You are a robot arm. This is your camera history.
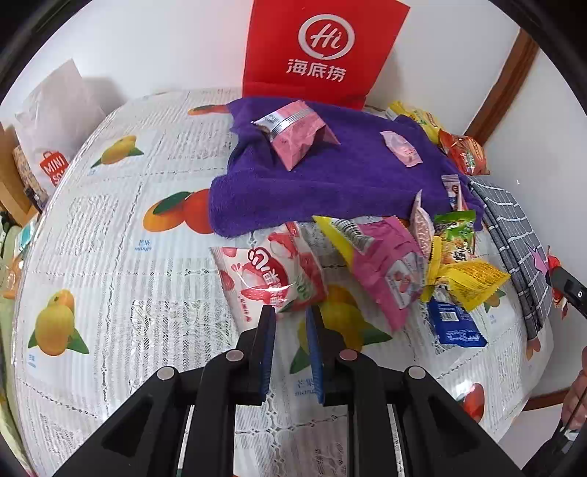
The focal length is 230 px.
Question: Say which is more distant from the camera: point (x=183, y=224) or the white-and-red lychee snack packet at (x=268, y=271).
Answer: point (x=183, y=224)

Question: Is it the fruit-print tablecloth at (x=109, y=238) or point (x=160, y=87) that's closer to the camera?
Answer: fruit-print tablecloth at (x=109, y=238)

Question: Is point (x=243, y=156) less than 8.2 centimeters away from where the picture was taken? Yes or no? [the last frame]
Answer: no

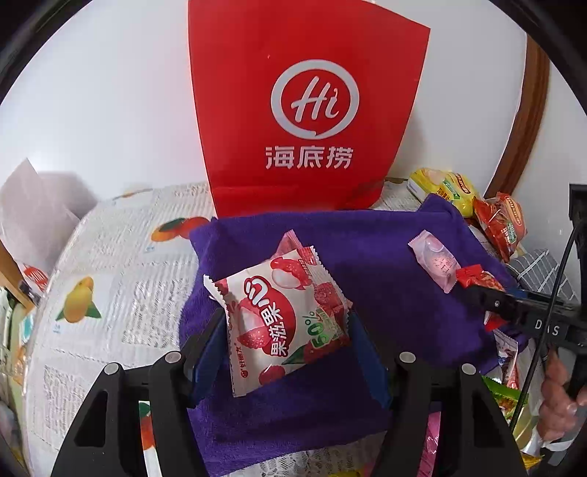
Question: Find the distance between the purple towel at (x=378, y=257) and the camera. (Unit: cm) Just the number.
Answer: 24.0

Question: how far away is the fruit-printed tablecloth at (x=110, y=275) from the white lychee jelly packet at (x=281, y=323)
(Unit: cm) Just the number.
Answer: 23.6

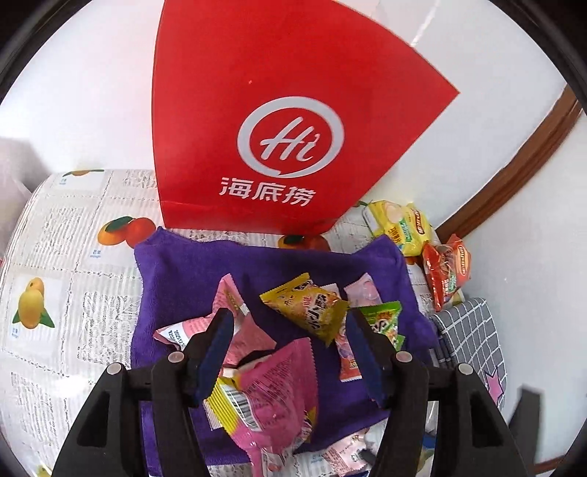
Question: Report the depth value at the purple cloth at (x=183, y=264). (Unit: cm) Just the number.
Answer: 20.8

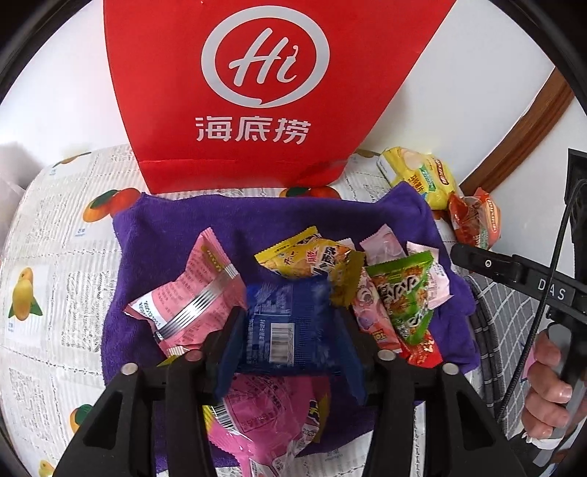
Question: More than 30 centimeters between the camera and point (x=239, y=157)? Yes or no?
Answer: no

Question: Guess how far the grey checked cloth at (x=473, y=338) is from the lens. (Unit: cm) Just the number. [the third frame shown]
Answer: 32.2

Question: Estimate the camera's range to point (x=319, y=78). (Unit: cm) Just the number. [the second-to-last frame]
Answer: 11.2

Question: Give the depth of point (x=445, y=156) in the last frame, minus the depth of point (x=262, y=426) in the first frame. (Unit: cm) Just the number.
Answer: 26.3

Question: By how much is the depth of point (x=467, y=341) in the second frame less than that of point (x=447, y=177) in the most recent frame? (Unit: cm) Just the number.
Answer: 14.2

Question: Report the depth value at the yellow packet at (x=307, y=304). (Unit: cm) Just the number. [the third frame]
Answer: 21.8

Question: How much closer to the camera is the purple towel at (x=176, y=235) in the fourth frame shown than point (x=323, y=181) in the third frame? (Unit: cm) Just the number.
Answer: 3.5

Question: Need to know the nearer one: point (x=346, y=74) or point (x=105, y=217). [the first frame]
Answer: point (x=105, y=217)

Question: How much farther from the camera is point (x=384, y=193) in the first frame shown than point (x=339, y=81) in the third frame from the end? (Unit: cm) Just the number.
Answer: 4.6

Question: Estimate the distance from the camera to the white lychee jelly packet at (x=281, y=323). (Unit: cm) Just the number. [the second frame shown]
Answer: 10.3

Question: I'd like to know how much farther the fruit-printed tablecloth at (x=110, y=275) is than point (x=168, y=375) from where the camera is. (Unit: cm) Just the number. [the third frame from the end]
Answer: 14.7

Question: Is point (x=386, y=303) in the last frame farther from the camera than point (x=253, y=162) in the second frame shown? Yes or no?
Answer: no

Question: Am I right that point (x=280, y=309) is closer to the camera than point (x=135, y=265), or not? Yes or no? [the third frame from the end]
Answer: yes

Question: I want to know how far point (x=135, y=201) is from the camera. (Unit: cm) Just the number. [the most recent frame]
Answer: 20.6

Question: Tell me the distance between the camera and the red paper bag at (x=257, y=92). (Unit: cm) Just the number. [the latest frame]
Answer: 12.9

